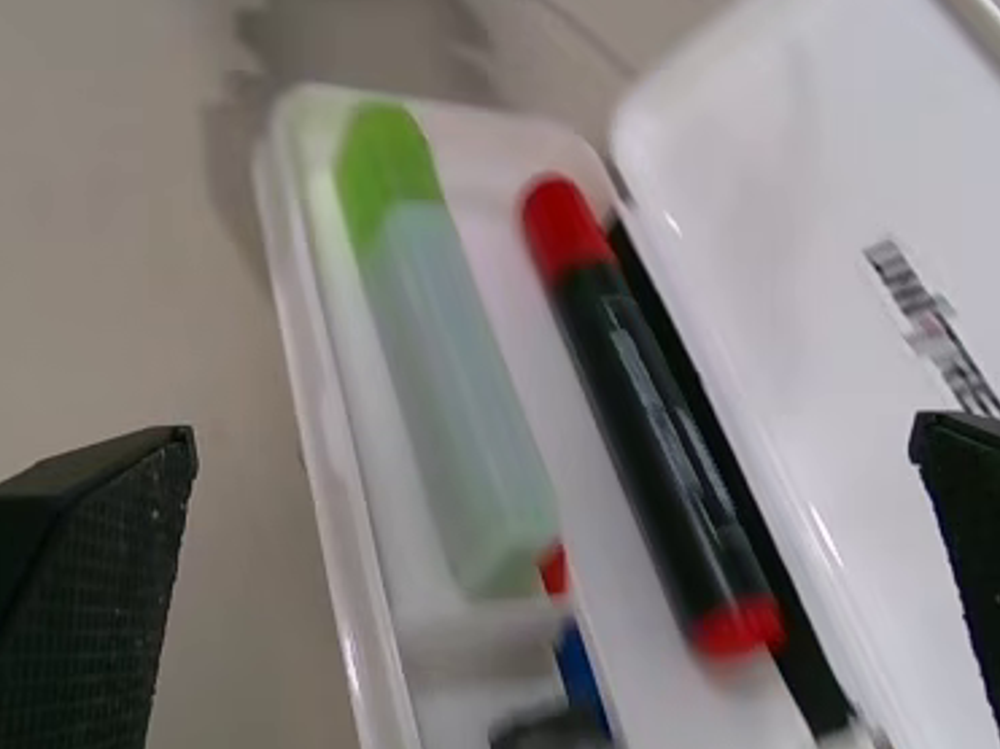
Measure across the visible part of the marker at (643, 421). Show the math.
Real size ≈ 1.7 cm
Endpoints: (605, 438), (684, 404)
Size in pixels = √((684 − 605)² + (438 − 404)²) = 86 px
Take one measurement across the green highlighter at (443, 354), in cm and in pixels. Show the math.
Real size ≈ 2.2 cm
Endpoints: (392, 371), (495, 337)
Size in pixels = √((495 − 392)² + (371 − 337)²) = 108 px
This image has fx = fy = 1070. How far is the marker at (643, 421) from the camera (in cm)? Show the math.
Depth = focal length × real size ÷ size in pixels = 1070 × 1.7 ÷ 86 = 21.2 cm
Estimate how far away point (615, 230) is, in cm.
26.0
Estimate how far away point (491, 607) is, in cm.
19.2
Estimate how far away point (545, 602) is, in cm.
19.1
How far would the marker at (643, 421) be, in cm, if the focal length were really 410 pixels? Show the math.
Depth = focal length × real size ÷ size in pixels = 410 × 1.7 ÷ 86 = 8.1 cm
